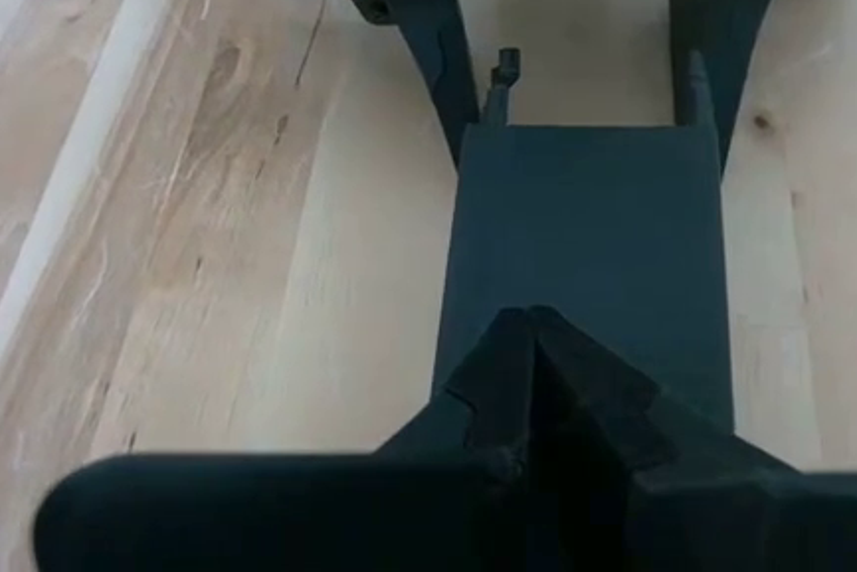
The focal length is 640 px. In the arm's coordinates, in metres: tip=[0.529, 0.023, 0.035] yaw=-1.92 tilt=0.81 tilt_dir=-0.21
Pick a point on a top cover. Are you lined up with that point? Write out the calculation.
Top cover: at (592, 286)
Spot straight below the gripper: (538, 379)
Error right in the image ≈ 0.012 m
Error up in the image ≈ 0.009 m
Image right, in the arm's axes = (cos(yaw), sin(yaw)) = (cos(-1.92), sin(-1.92)) = (-0.342, -0.940)
Image up, in the arm's axes = (-sin(yaw), cos(yaw)) = (0.940, -0.342)
Move = error right × image right + error up × image up = 0.012 × (-0.342, -0.940) + 0.009 × (0.940, -0.342) = (0.004, -0.014) m
New position = tip + move = (0.529, 0.023) + (0.004, -0.014) = (0.533, 0.009) m
Distance to move = √(0.004² + (-0.014)²) = 0.015 m
Lined up (within 0.02 m)? 0.015 < 0.02, so yes
